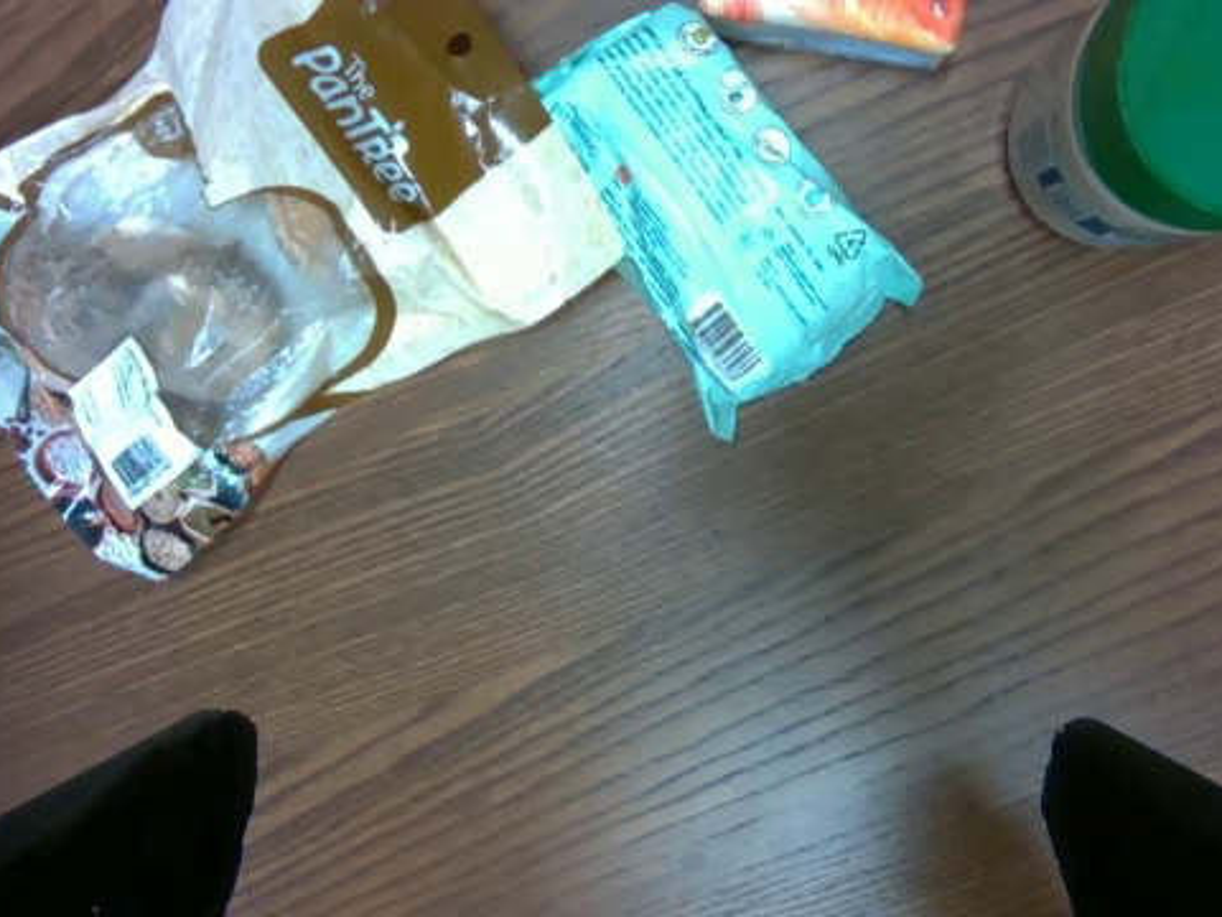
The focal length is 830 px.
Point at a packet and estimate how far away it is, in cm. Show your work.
Pixel: (767, 271)
Edges: (621, 268), (798, 138)
Size in the image = √((798 − 621)² + (268 − 138)²) = 220 px
Physical size ≈ 6.4 cm
Depth = focal length × physical size ÷ size in the image = 830 × 6.4 ÷ 220 = 24.1 cm
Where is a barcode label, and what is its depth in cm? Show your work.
Pixel: (721, 340)
Edges: (701, 313), (749, 373)
Size in the image = √((749 − 701)² + (373 − 313)²) = 77 px
Physical size ≈ 2.4 cm
Depth = focal length × physical size ÷ size in the image = 830 × 2.4 ÷ 77 = 25.9 cm
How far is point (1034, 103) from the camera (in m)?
0.223
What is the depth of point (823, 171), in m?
0.242
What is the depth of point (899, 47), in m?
0.236
